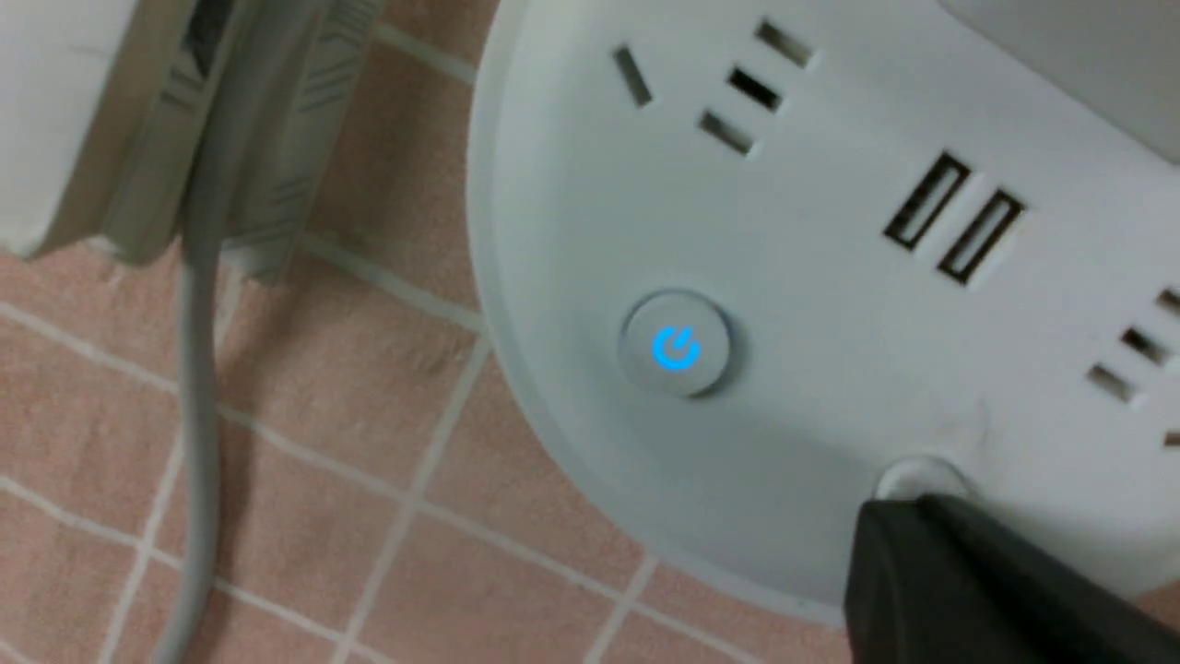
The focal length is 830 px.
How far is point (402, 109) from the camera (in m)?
0.14
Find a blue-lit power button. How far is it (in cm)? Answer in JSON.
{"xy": [674, 344], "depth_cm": 11.7}
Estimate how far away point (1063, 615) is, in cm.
8.5
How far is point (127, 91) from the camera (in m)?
0.12
